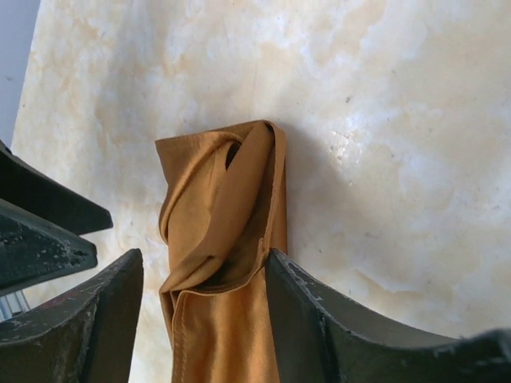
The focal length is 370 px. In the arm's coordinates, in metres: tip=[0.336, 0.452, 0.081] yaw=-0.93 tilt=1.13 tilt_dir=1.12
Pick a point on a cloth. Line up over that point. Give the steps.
Cloth: pixel (222, 219)
Spot straight below the gripper: (285, 250)
Gap right in the picture ~ -0.012 m
Gap up in the picture ~ 0.015 m
Picture right, in the arm's axes = (cos(yaw), sin(yaw)) = (cos(-0.93), sin(-0.93)) = (0.598, -0.802)
Picture up, in the arm's axes = (-sin(yaw), cos(yaw)) = (0.802, 0.598)
Move = gap right * picture right + gap up * picture up = -0.012 * (0.598, -0.802) + 0.015 * (0.802, 0.598) = (0.005, 0.019) m
New position = tip + move = (0.336, 0.452) + (0.005, 0.019) = (0.341, 0.471) m
Length of the move = sqrt(0.005**2 + 0.019**2) = 0.01965 m
Lined up to begin with (within 0.02 m)? 0.01965 < 0.02, so yes
